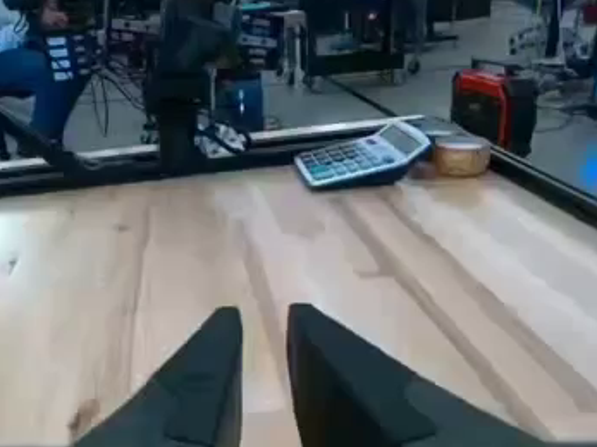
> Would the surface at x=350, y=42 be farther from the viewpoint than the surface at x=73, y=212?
yep
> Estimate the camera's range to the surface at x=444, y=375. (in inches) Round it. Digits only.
14
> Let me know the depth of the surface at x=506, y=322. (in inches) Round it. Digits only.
16
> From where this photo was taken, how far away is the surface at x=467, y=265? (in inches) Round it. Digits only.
19
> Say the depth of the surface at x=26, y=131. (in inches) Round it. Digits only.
26
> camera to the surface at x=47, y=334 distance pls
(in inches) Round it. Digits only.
15
